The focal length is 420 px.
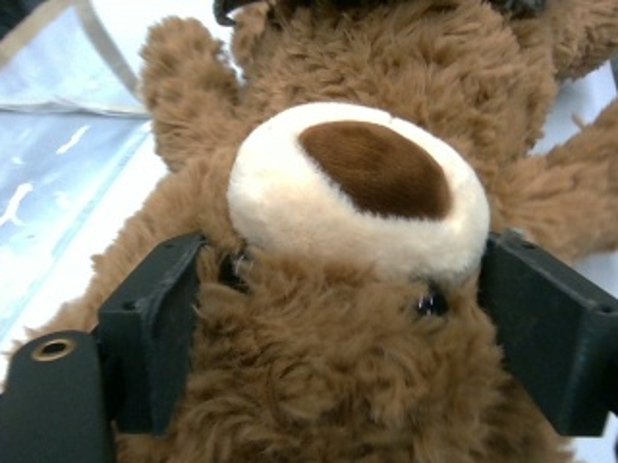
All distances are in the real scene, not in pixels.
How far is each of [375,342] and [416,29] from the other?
0.119 metres

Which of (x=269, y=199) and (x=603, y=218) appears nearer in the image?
(x=269, y=199)

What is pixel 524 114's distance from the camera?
156 millimetres

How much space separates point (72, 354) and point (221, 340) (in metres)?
0.031

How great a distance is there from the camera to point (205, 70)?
17.7cm

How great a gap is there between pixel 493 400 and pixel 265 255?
5.7cm

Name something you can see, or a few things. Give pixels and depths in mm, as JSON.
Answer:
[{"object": "cream muzzle", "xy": [292, 205], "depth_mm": 86}]

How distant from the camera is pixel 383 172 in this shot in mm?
86

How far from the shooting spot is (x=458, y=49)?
0.142 meters

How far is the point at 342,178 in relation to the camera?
8.6 centimetres

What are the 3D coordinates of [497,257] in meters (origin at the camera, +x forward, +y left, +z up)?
(0.090, -0.040, -0.006)

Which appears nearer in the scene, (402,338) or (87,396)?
(87,396)

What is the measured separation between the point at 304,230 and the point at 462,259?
33 millimetres

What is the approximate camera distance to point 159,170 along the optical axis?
0.888 feet

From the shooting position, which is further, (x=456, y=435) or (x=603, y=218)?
(x=603, y=218)

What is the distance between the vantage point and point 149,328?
0.066 m

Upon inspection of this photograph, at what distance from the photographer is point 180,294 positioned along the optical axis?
0.080 meters

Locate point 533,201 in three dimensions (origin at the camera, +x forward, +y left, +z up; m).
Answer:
(0.131, -0.070, 0.009)
